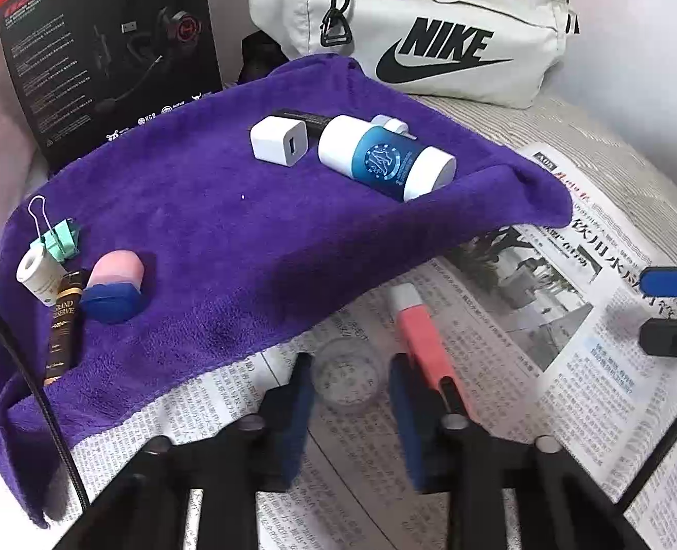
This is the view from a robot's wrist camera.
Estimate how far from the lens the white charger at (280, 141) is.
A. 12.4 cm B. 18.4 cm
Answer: B
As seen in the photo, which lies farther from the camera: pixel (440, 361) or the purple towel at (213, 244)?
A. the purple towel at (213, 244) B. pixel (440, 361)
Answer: A
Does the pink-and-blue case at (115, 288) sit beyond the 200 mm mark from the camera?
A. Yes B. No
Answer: B
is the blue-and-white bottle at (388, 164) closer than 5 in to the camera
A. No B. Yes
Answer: A
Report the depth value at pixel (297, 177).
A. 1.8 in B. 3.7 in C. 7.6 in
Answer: C
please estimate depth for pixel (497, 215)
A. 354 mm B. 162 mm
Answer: B
